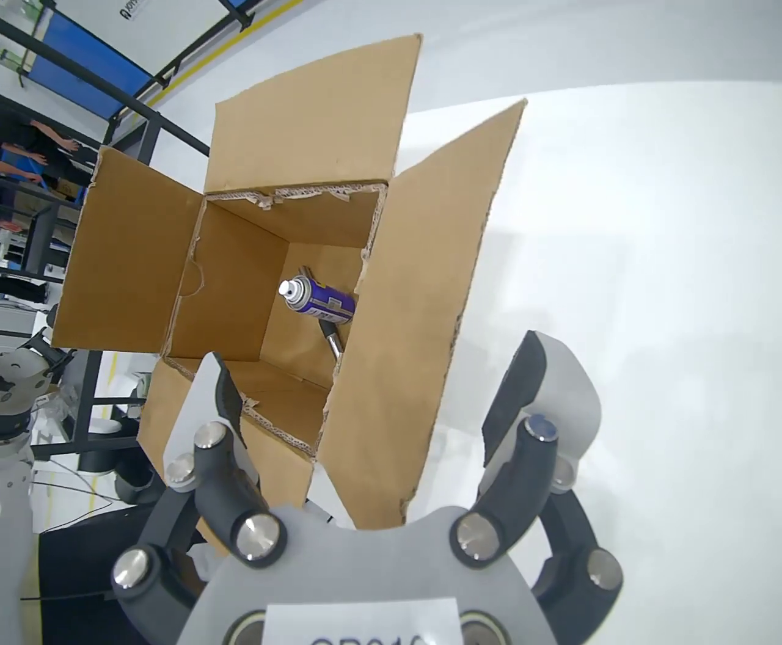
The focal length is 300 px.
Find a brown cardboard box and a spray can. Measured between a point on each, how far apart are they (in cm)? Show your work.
Brown cardboard box: at (175, 272), depth ≈ 39.8 cm
Spray can: at (308, 296), depth ≈ 34.9 cm
Difference in the image plane ≈ 19.9 cm
Depth difference = 39.8 - 34.9 = 4.9 cm
Distance = √(difference in the image plane² + depth difference²) = √(19.9² + 4.9²) = 20.5 cm
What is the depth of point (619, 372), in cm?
26.1
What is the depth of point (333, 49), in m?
1.650
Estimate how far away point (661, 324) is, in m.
0.249
